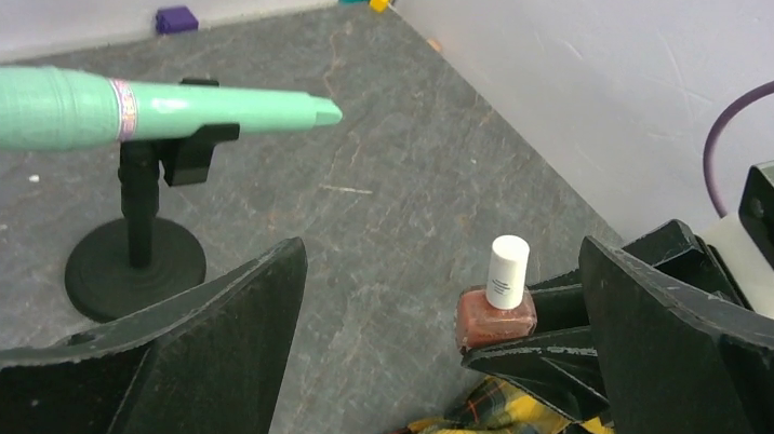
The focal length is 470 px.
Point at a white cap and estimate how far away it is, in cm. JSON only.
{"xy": [510, 248], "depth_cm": 19.5}
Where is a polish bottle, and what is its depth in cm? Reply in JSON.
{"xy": [497, 315], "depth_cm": 21.1}
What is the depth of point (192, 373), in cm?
8.2
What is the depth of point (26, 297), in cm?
38.7
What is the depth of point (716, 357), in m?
0.07
